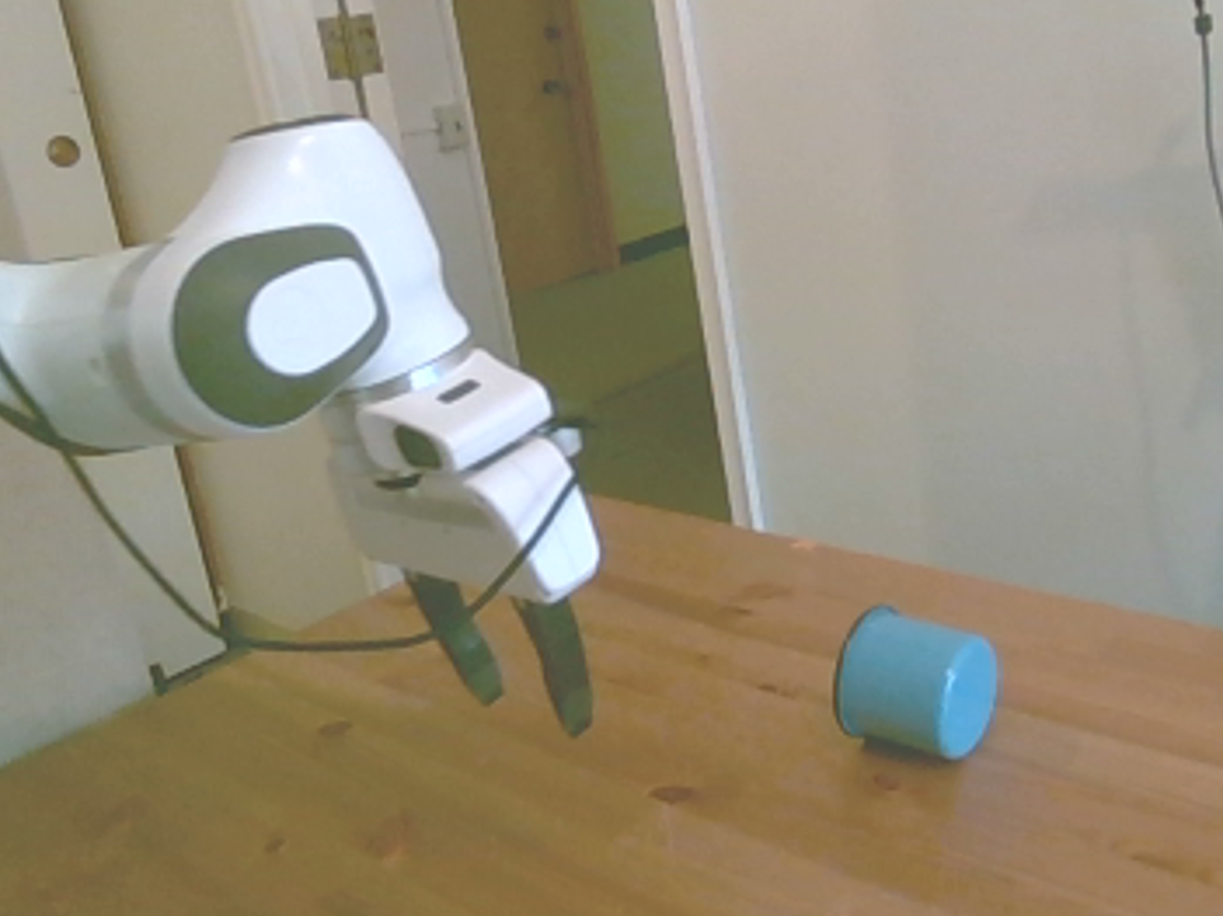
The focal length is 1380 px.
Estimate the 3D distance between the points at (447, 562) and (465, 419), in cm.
11.1
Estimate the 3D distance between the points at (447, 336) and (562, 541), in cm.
12.1
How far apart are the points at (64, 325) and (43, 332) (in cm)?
1.5
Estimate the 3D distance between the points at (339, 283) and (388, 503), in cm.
18.1
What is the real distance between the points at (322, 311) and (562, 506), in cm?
15.0
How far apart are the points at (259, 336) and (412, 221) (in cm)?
11.8
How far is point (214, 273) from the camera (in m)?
0.593
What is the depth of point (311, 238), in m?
0.629
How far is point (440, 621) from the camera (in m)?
0.800
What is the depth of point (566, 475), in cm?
68.8
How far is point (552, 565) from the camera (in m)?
0.677
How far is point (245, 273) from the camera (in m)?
0.597
